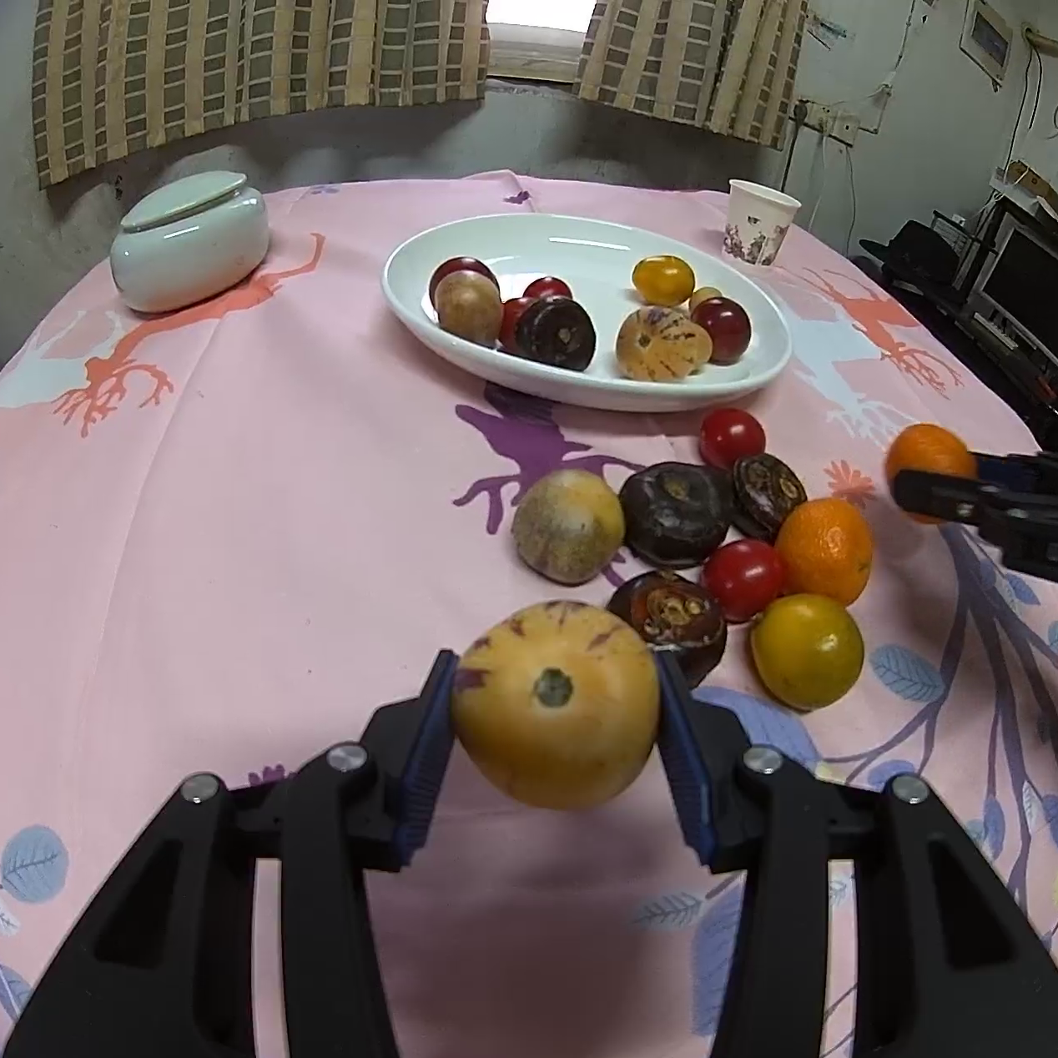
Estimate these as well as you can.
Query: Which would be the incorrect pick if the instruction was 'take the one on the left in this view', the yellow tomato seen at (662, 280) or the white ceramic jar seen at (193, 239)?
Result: The yellow tomato.
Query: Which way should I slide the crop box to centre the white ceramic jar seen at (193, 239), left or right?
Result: Left.
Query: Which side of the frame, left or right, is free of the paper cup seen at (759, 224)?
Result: Left.
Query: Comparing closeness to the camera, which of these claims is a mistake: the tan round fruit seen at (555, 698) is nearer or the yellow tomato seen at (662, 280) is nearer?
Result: The yellow tomato is nearer.
